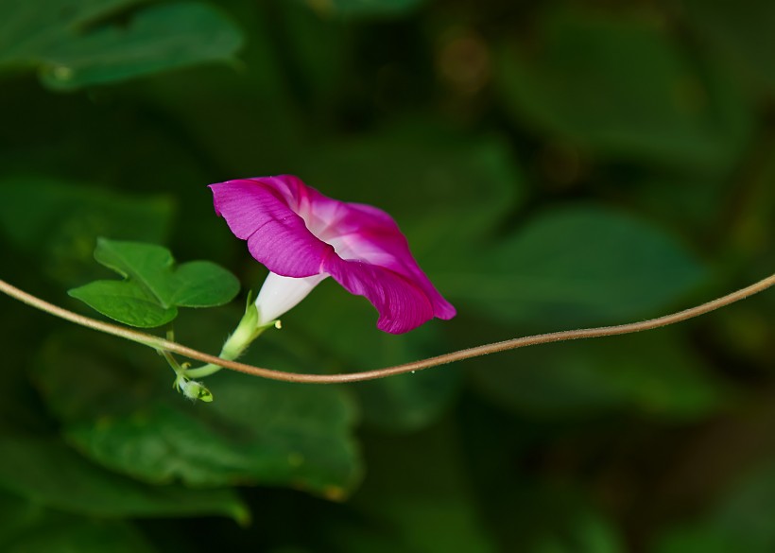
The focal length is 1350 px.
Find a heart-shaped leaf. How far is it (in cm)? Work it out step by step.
Position in the image: (153, 284)
Edge pixels: (72, 289), (238, 287)
Span in pixels = sqrt((238 - 72)^2 + (289 - 287)^2) = 166 px
Real span: about 3.3 cm
Distance from the camera = focal length * real span / span in pixels = 1350 * 3.3 / 166 = 26.8 cm
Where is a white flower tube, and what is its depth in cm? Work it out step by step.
Position in the image: (283, 295)
Edge pixels: (258, 310), (325, 273)
Span in pixels = sqrt((325 - 258)^2 + (310 - 273)^2) = 77 px
Real span: about 1.5 cm
Distance from the camera = focal length * real span / span in pixels = 1350 * 1.5 / 77 = 26.3 cm
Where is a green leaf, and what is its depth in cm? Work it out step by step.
Position in the image: (199, 433)
Edge pixels: (41, 388), (355, 456)
Span in pixels = sqrt((355 - 41)^2 + (456 - 388)^2) = 321 px
Real span: about 8.1 cm
Distance from the camera = focal length * real span / span in pixels = 1350 * 8.1 / 321 = 34.1 cm
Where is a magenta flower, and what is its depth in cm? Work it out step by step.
Position in the image: (327, 250)
Edge pixels: (210, 186), (454, 313)
Span in pixels = sqrt((454 - 210)^2 + (313 - 186)^2) = 275 px
Real span: about 5.3 cm
Distance from the camera = focal length * real span / span in pixels = 1350 * 5.3 / 275 = 26.0 cm
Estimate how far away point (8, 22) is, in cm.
33.9
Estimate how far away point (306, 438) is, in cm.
34.5
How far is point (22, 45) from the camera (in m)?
0.336
